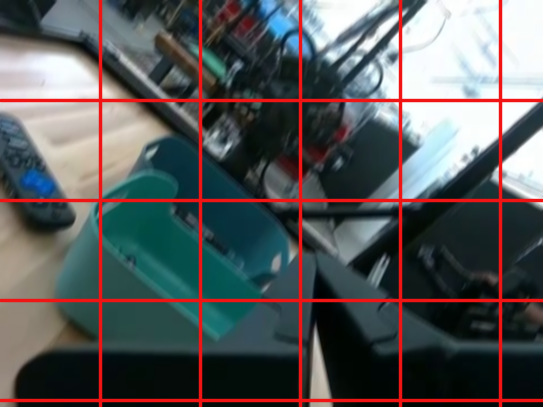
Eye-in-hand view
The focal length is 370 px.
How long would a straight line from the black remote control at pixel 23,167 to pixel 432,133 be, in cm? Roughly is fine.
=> The distance is about 448 cm.
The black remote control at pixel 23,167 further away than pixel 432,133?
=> no
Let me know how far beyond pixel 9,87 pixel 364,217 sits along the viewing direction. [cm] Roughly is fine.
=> My estimate is 36 cm.
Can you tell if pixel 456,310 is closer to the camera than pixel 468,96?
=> yes
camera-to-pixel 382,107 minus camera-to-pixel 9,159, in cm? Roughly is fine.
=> Pixel 382,107 is farther by 420 cm.
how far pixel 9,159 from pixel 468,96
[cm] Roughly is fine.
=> The distance is about 483 cm.
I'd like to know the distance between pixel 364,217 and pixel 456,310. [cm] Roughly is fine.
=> I get 33 cm.
